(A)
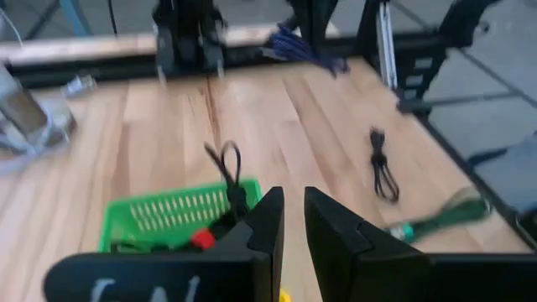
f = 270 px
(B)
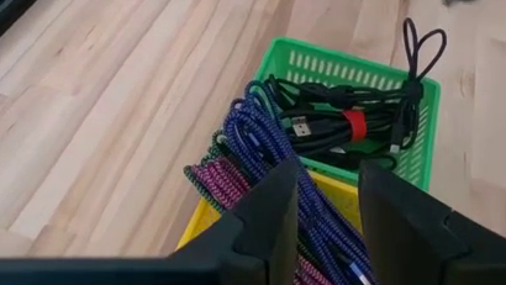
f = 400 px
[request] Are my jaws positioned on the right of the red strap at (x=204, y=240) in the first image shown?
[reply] Yes.
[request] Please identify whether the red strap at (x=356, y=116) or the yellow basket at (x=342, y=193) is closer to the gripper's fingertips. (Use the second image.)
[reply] yellow basket
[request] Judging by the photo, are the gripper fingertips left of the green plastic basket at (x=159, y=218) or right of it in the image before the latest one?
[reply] right
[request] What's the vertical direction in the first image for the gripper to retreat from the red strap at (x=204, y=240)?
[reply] up
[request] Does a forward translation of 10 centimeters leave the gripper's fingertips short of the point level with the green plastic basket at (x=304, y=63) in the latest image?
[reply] Yes.
